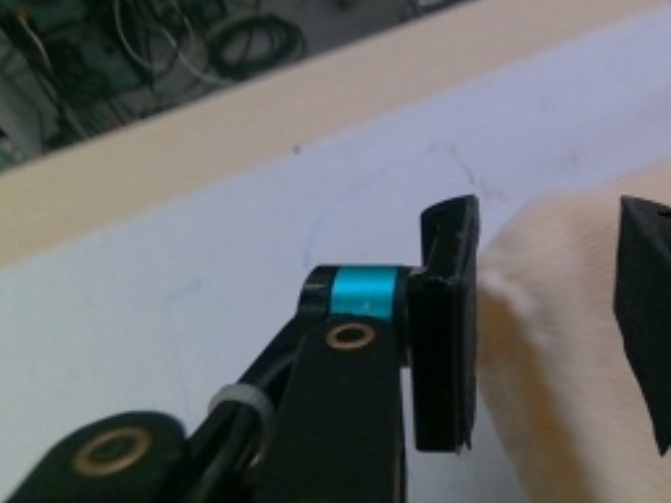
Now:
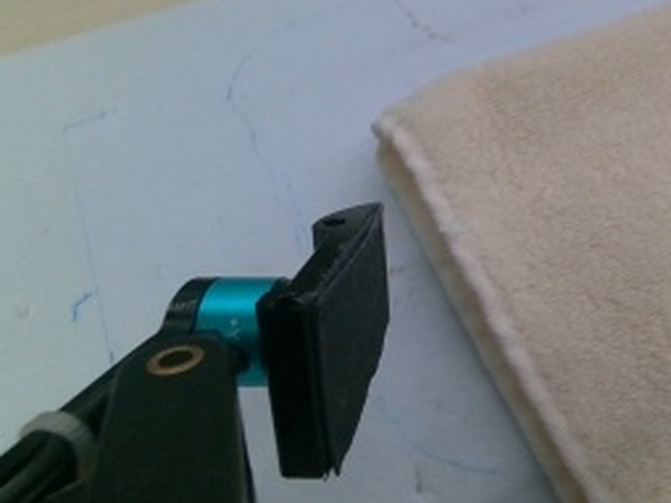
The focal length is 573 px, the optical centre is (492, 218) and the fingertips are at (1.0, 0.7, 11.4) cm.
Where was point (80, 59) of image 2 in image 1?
[175, 225]
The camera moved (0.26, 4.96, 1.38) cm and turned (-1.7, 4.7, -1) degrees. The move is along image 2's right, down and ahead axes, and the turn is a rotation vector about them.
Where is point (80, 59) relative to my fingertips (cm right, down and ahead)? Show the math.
Match in image 1: (175, 225)
Lens distortion: small
Corrected for the turn = (175, 225) rotated by (1.7, -4.7, 1) degrees = (111, 202)
Parallax in y = 202 - 59 = 143 px
Pixels from centre = 202 - 218 = -16 px
Depth = (focal length * move down - pixels from centre * move ahead) / parallax = (573 * 4.96 - (-16) * 1.38) / 143 = (2842.08 - (-22.08)) / 143 = 2864.16 / 143 = 20.0 cm
Right of the camera ≈ -14.6 cm
Down from the camera ≈ -5.6 cm
From the fingertips = (right, down, depth) - fingertips = (-14.6, -5.6, 20.0) - (1.0, 0.7, 11.4) = (-15.6, -6.3, 8.6) cm
Between the fingers? no
